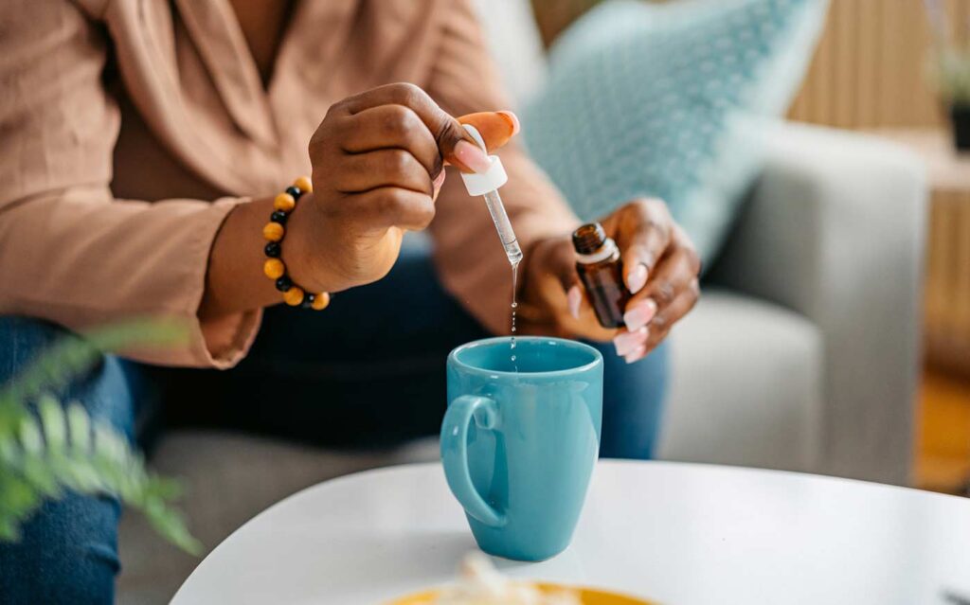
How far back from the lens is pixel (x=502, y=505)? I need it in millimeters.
Close to 852 millimeters.

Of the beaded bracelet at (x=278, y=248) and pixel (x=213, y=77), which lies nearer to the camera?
The beaded bracelet at (x=278, y=248) is closest.

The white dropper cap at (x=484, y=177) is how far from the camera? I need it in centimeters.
Its depth is about 85.5 centimeters.

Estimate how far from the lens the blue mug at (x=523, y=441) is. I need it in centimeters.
About 83.8 centimeters from the camera.

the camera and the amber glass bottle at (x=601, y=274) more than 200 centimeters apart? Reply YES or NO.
NO

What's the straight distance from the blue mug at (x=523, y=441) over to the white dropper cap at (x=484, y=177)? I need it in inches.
It comes to 5.6 inches.

